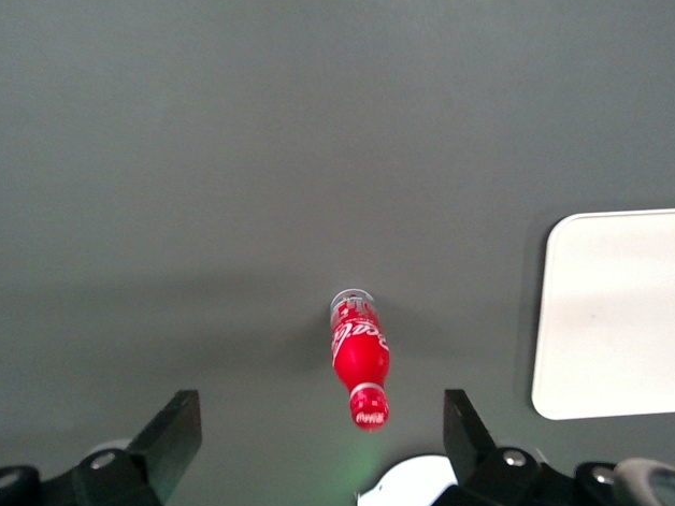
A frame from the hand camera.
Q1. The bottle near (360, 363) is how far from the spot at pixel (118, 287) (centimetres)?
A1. Roughly 28.9 centimetres.

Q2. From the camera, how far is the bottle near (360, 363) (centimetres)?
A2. Its depth is about 33.4 centimetres.

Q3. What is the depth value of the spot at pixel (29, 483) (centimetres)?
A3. Maybe 9.8 centimetres.

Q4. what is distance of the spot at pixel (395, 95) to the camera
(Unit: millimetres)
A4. It's about 408 millimetres away.

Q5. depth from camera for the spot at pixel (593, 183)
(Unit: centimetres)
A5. Around 44.0 centimetres.

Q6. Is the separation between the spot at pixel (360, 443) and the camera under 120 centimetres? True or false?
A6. true

